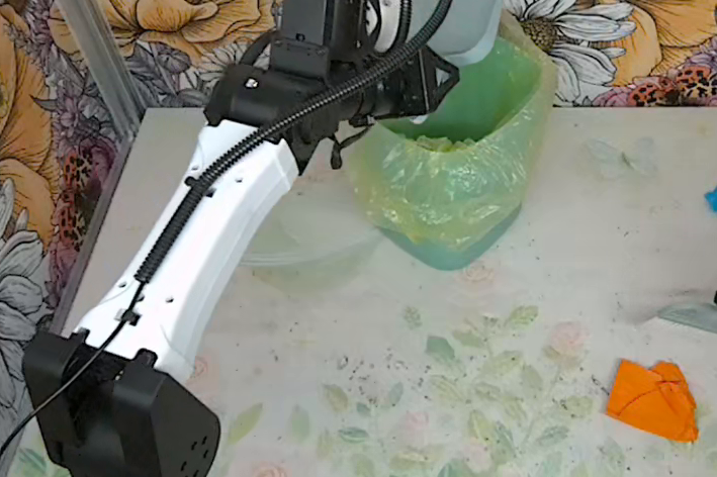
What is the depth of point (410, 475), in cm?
87.0
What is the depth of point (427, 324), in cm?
98.9
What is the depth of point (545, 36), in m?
1.160
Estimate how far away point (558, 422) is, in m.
0.911
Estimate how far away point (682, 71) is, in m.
1.225
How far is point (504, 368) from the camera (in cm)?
95.7
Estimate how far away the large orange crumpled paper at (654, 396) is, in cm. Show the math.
Edge pixels: (611, 385), (698, 408)
Physical span ≈ 10.4 cm
Span in pixels = sqrt((698 - 611)^2 + (408 - 385)^2) = 90 px
Focal length ≈ 770 px
Depth = focal length * physical span / span in pixels = 770 * 10.4 / 90 = 89.0 cm
